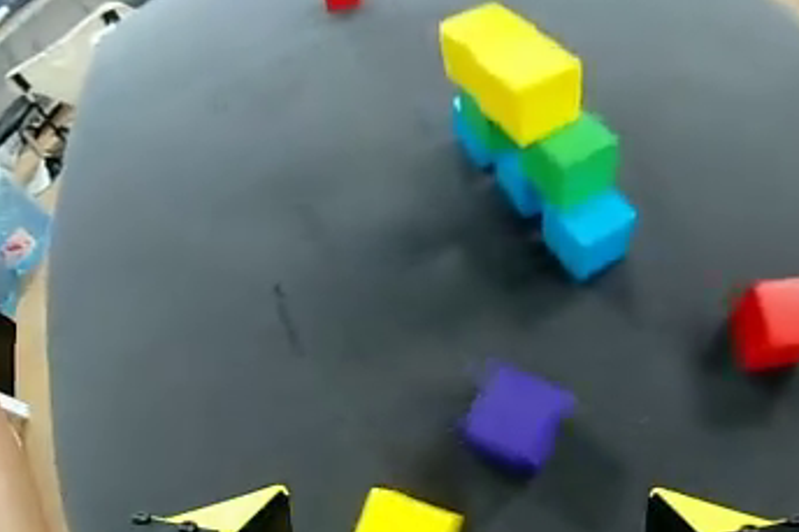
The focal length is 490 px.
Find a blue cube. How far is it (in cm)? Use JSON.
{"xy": [591, 235], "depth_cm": 19.9}
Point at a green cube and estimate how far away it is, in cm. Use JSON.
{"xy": [570, 166], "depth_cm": 18.2}
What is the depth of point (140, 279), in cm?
26.1
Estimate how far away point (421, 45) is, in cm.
32.2
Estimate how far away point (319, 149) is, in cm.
28.4
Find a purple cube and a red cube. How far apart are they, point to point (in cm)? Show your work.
Purple cube: pixel (519, 410), depth ≈ 17.6 cm
Red cube: pixel (781, 328), depth ≈ 17.3 cm
Offset across the image ≈ 11.6 cm
Depth offset = 17.6 − 17.3 = 0.3 cm
Total distance = √(offset across the image² + depth offset²) = √(11.6² + 0.3²) = 11.6 cm
